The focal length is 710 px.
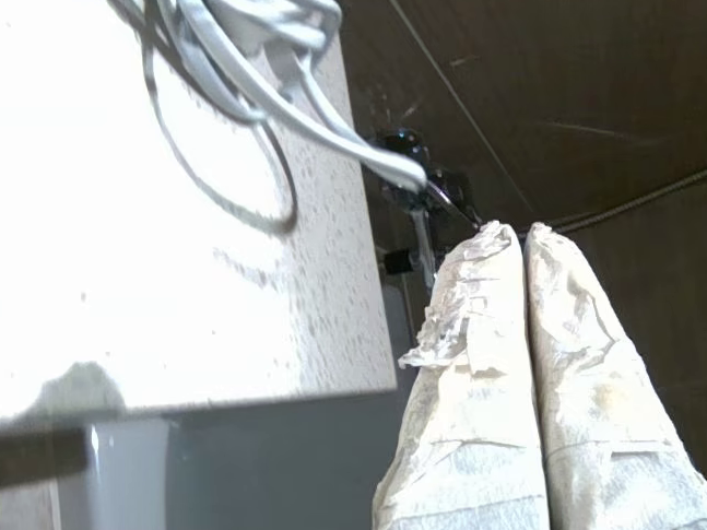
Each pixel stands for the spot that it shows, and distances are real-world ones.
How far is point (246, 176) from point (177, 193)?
0.043 m

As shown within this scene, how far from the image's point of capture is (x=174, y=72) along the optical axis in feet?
0.741

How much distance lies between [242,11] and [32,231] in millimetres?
89

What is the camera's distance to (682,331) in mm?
1016

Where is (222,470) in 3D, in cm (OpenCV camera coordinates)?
(-10.6, 17.0, 59.5)

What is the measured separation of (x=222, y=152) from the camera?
0.242 metres

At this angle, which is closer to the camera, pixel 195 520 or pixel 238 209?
pixel 238 209

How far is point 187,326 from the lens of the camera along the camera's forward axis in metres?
0.205

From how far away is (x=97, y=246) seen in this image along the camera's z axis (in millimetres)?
179

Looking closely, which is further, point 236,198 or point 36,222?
point 236,198

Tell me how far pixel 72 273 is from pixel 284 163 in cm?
12.8

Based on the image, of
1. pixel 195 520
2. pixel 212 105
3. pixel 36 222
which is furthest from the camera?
pixel 195 520

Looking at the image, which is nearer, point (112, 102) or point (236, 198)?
point (112, 102)

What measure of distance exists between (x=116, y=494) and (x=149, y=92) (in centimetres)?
34.9

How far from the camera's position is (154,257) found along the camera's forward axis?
0.652 ft

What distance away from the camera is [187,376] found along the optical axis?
7.87 inches

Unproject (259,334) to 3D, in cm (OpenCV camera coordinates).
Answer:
(-3.0, 2.3, 24.0)

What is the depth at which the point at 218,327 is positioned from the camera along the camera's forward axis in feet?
0.719

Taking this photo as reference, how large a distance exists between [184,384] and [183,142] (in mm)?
74

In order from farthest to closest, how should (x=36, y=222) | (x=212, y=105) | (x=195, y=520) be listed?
(x=195, y=520), (x=212, y=105), (x=36, y=222)

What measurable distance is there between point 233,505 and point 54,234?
48.1cm

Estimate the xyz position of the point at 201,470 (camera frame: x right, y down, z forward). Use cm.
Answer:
(-11.8, 16.2, 57.1)

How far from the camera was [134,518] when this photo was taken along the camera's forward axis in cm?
49.3
